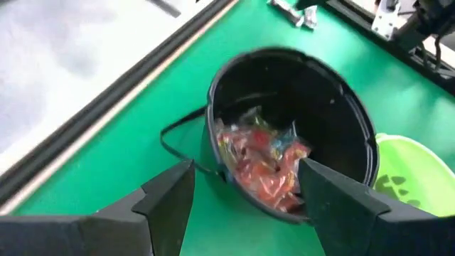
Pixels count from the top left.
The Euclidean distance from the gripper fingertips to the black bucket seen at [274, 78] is 19.9 centimetres.
